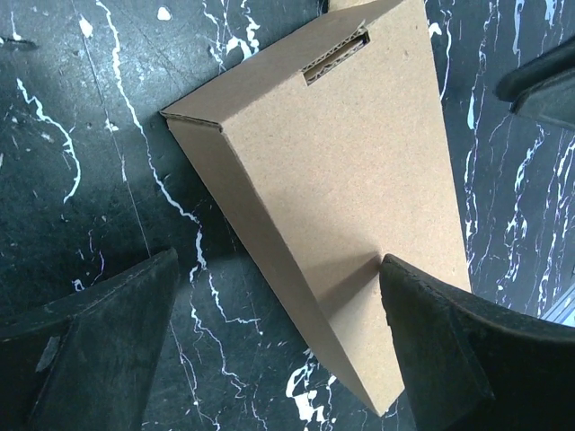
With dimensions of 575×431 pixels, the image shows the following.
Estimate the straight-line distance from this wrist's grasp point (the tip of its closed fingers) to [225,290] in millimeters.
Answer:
38

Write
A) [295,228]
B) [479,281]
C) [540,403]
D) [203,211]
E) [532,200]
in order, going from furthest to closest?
[532,200]
[479,281]
[203,211]
[295,228]
[540,403]

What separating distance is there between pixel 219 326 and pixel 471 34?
0.245m

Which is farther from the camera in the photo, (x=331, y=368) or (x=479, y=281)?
(x=479, y=281)

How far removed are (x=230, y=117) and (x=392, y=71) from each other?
0.213 feet

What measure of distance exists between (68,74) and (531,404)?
0.485 ft

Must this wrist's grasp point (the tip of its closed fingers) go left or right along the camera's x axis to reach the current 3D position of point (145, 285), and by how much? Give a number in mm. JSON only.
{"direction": "left", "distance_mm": 42}

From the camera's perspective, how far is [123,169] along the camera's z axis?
13.1cm

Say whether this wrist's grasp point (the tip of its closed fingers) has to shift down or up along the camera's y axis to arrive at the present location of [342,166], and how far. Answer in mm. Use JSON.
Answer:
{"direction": "up", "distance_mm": 37}

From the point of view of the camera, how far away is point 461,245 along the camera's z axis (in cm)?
19.0

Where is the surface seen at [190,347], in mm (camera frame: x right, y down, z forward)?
(-44, 62, 169)

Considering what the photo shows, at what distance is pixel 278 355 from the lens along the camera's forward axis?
206mm

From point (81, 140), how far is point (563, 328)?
0.478 feet

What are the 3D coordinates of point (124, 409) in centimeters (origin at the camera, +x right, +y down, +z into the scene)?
(-4.5, 5.5, 9.9)

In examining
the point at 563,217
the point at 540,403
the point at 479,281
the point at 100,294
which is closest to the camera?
the point at 540,403

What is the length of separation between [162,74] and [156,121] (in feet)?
0.057

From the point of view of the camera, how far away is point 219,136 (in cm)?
9.8

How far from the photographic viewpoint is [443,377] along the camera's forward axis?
0.295 ft

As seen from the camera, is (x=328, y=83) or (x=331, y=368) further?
(x=331, y=368)

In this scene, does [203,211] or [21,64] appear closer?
[21,64]

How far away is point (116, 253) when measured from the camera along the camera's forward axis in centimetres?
13.7

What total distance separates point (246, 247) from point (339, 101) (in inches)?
3.24

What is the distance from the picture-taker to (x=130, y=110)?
0.416 ft

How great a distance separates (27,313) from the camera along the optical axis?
0.082 meters

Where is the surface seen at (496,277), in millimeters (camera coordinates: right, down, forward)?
(228, 63, 370)

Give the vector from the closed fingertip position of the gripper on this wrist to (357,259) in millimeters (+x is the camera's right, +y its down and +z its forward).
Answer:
(32, -2, -9)

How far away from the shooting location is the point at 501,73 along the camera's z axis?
0.269 m
